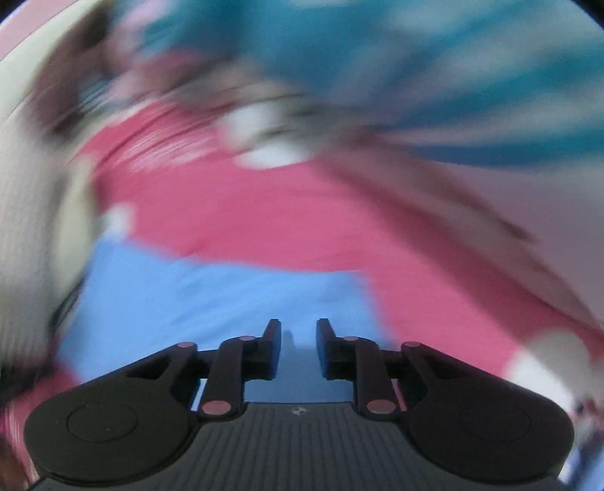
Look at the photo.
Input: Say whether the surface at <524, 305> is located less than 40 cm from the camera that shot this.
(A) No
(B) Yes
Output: (B)
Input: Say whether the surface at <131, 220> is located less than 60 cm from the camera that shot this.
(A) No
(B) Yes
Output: (B)
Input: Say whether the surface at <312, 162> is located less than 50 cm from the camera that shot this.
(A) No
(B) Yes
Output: (B)
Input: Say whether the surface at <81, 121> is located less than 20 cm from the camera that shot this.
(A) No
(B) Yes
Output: (A)
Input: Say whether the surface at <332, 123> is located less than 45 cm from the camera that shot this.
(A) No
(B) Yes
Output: (B)
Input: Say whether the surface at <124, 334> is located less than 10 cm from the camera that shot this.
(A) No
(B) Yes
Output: (A)
